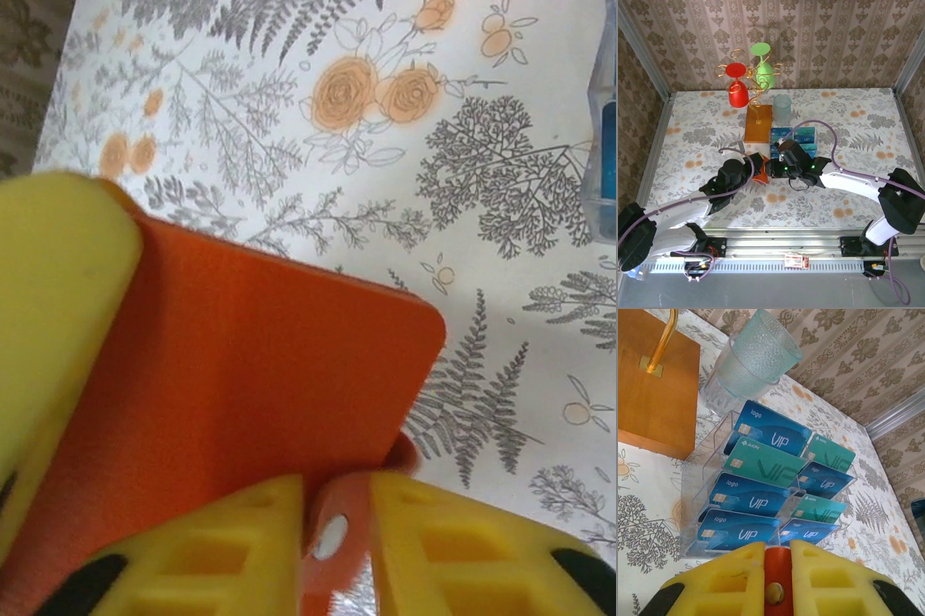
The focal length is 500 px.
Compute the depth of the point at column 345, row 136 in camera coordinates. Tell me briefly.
25.4 cm or so.
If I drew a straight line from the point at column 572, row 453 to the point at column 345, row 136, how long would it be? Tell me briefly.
~17.8 cm
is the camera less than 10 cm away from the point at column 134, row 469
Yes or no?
yes
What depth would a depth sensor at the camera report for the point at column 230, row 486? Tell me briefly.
8.4 cm from the camera.
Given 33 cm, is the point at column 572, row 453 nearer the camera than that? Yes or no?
yes
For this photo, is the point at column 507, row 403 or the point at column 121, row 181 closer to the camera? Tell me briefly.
The point at column 507, row 403 is closer to the camera.
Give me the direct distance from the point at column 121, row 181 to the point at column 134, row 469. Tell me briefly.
It's about 34.6 cm.
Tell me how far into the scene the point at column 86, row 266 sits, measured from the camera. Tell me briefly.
Estimated at 6.6 cm.
